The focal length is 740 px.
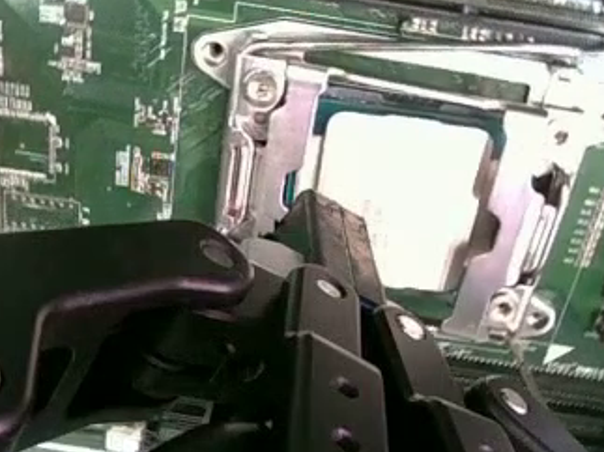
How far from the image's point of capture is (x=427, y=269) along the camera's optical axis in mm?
189

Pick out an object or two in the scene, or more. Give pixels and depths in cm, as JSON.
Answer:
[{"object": "socket", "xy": [253, 122], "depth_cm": 17.9}]

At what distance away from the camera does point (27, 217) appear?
0.194m

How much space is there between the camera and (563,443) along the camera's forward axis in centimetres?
11.8

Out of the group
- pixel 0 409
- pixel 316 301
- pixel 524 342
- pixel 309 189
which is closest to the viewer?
pixel 0 409

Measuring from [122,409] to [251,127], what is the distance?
91 mm

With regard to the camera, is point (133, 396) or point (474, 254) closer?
point (133, 396)

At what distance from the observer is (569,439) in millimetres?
121

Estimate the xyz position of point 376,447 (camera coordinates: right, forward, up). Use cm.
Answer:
(0.9, 8.6, -2.6)

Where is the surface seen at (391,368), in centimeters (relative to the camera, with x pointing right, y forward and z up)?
(1.4, 11.5, -2.2)

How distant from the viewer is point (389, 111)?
0.574 feet

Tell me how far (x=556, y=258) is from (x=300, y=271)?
9.6 centimetres

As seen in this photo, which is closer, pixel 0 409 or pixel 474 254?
pixel 0 409

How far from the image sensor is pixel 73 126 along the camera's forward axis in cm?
18.4

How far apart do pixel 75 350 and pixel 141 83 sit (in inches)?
3.86

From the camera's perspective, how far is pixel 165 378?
0.109 metres

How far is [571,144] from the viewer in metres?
0.179
